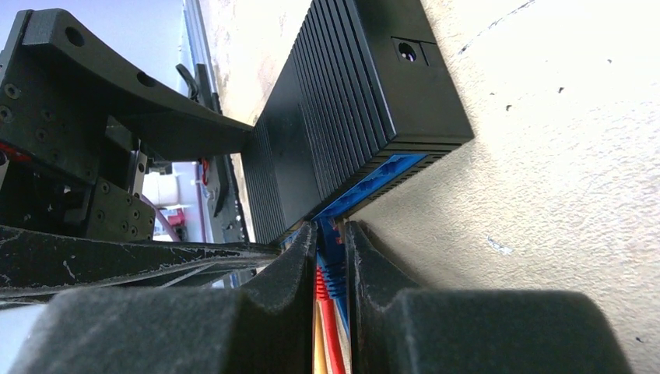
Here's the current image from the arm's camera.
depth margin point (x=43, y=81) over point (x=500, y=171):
50 mm
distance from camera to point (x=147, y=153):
215 mm
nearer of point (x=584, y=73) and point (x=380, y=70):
point (x=584, y=73)
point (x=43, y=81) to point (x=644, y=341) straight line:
212 mm
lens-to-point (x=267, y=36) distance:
239 mm
